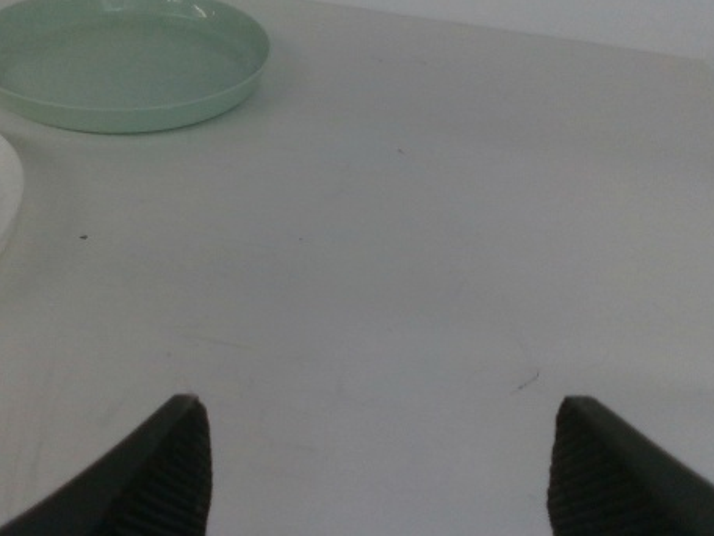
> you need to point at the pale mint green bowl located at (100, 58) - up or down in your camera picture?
Up
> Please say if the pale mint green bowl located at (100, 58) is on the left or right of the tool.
Left
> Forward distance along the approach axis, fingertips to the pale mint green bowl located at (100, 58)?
Roughly 392 mm
